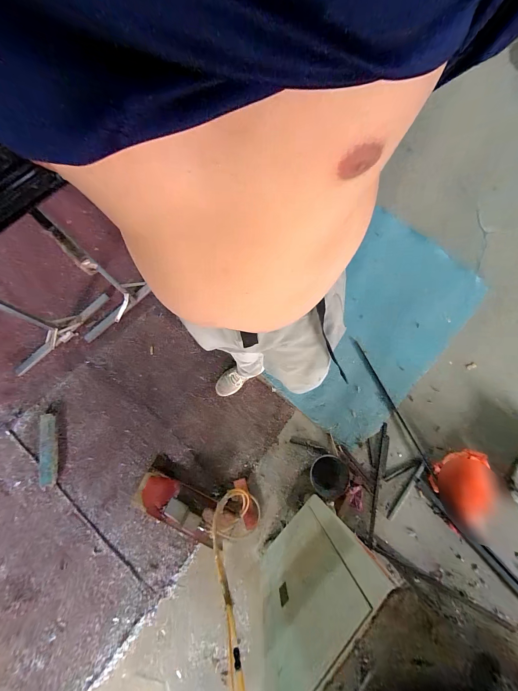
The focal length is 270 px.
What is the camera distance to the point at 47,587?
1.217 m

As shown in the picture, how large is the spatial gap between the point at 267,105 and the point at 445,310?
1747 mm

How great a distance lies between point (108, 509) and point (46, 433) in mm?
494

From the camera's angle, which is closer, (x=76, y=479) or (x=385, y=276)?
(x=76, y=479)

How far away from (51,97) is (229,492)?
49.81 inches

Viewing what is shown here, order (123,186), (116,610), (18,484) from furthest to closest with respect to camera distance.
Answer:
(18,484) → (116,610) → (123,186)

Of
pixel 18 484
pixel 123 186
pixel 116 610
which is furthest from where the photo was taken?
pixel 18 484

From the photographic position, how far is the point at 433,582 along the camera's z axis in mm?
1211

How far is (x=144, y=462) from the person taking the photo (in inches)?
51.98

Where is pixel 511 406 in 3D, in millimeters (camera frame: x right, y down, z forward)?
(1396, 337, 1497)

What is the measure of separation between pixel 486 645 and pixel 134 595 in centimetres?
153.0

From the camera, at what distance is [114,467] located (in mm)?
1324

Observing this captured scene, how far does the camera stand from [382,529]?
125.9 cm

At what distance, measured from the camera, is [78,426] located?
1.378 metres

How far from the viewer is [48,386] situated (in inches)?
56.50

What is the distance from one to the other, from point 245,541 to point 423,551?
815mm

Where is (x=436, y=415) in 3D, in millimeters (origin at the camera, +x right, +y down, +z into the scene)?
(931, 366, 1421)

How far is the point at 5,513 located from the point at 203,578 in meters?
0.992

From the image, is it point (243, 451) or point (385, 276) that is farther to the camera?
point (385, 276)

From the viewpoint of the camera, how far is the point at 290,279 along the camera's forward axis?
29.9 cm

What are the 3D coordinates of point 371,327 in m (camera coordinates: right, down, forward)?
(0.631, -0.100, 1.521)

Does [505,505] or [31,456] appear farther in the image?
[31,456]

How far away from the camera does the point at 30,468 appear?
1345 mm
